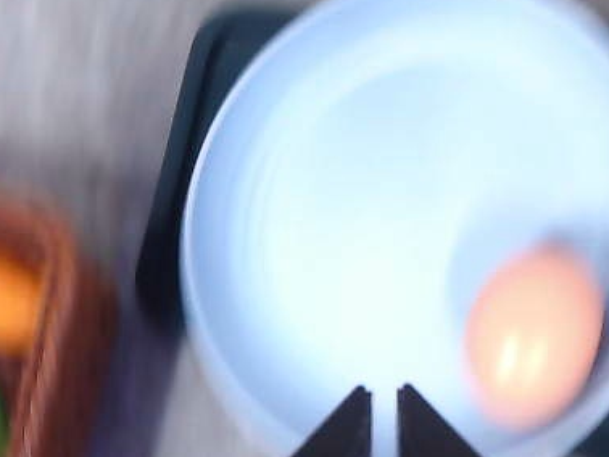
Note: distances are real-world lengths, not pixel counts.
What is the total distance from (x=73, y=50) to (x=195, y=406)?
207 millimetres

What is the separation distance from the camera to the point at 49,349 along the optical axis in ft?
1.019

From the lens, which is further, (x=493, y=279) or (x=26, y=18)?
(x=26, y=18)

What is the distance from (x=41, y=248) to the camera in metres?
0.331

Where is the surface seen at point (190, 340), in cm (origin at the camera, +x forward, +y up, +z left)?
(34.9, -5.3, 5.3)

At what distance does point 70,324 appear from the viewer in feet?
1.038

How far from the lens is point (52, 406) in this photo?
0.316 m

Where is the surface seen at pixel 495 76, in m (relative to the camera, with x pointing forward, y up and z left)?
(0.272, 0.058, -0.072)

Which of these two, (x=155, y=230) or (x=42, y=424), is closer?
(x=42, y=424)

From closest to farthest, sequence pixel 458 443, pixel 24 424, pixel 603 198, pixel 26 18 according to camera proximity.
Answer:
pixel 458 443 → pixel 603 198 → pixel 24 424 → pixel 26 18

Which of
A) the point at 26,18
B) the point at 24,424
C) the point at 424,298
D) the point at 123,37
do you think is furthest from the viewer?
the point at 26,18

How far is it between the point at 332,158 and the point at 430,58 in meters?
0.059

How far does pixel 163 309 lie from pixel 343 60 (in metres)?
0.145

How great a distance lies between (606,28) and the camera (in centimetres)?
26.1

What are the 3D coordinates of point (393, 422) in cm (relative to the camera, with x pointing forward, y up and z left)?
(10.7, -2.9, -1.3)

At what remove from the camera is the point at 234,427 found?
1.083ft

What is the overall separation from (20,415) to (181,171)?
4.97 inches

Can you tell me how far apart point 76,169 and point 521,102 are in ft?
0.793

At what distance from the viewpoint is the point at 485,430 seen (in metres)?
0.252

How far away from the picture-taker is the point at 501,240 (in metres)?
0.269

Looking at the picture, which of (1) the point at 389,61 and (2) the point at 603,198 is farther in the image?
(1) the point at 389,61

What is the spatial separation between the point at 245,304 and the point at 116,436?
0.105 meters

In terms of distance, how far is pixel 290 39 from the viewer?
0.302 m
